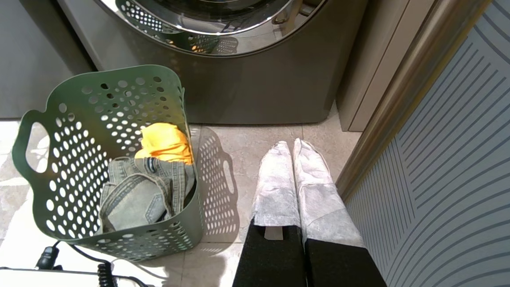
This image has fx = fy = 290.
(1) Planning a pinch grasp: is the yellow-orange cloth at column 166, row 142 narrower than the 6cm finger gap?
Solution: No
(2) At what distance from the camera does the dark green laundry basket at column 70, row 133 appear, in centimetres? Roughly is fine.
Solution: 63cm
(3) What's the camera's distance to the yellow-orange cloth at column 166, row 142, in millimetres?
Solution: 752mm
